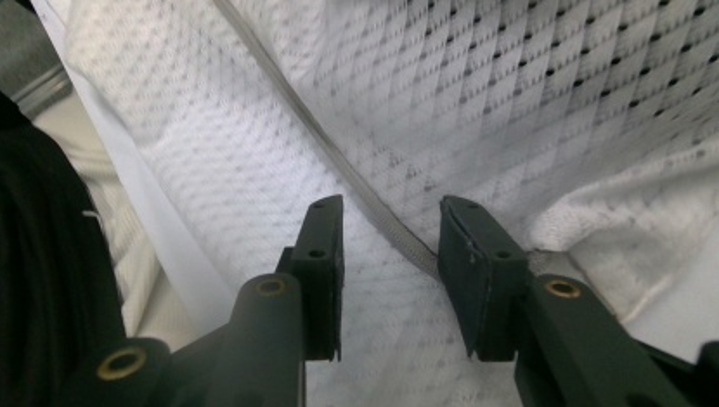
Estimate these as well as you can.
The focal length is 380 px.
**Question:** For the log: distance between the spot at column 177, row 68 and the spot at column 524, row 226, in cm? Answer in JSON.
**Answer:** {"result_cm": 15.5}

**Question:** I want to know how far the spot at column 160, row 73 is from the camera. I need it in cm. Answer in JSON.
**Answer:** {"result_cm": 16.6}

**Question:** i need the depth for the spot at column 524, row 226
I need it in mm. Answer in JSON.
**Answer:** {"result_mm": 110}

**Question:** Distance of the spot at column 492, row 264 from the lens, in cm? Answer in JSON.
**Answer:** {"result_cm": 7.3}

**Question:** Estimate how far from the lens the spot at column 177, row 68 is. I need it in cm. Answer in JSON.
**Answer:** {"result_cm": 16.6}

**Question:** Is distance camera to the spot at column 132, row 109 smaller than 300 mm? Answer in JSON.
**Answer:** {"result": true}

